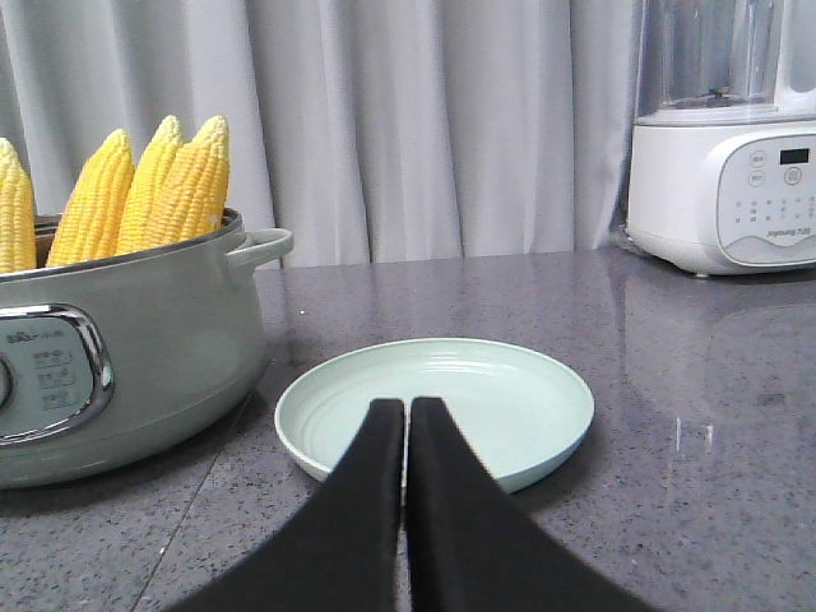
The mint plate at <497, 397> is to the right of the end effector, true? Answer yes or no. yes
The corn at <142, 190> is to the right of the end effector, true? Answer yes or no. no
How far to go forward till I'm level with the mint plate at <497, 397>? 275 mm
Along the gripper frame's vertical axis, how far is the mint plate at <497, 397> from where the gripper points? down by 154 mm
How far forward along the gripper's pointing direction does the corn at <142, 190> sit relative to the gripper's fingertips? 380 mm
